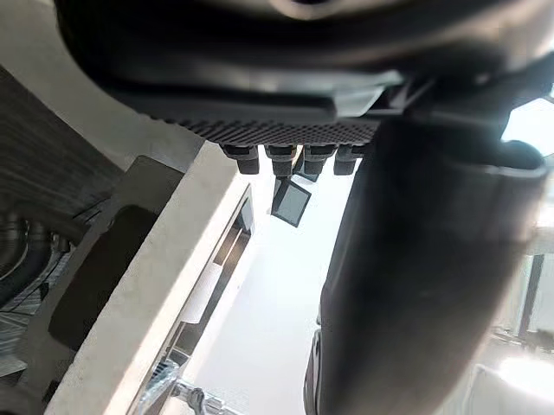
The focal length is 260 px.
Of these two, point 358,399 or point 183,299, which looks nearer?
point 358,399

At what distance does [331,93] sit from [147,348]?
1.196 feet

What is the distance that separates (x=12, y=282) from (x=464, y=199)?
0.84 meters

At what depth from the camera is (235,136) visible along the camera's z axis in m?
0.08

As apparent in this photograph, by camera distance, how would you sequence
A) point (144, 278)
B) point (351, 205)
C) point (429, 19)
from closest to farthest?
point (429, 19) < point (351, 205) < point (144, 278)

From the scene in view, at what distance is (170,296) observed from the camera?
0.32 m

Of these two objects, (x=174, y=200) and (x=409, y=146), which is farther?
(x=174, y=200)

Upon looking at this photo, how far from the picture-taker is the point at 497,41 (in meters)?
0.04

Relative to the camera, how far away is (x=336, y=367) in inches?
2.47

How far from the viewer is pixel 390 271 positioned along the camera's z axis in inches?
2.03

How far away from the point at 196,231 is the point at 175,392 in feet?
1.75

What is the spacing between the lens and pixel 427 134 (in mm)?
48

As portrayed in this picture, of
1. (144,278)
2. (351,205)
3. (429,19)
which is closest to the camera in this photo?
(429,19)

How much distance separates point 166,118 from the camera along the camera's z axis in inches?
2.30

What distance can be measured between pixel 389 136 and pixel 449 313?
1.49 inches

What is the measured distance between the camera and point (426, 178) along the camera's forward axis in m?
0.05

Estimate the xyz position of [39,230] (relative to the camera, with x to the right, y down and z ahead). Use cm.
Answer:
(-58.6, 2.4, 60.0)

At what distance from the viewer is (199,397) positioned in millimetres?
624

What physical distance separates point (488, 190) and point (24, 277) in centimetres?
84.6

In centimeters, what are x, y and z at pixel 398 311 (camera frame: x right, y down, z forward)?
(2.3, 1.9, 5.3)

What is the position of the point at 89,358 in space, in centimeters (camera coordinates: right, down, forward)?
(-22.7, 15.8, 29.1)

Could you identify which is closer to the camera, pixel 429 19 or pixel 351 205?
pixel 429 19
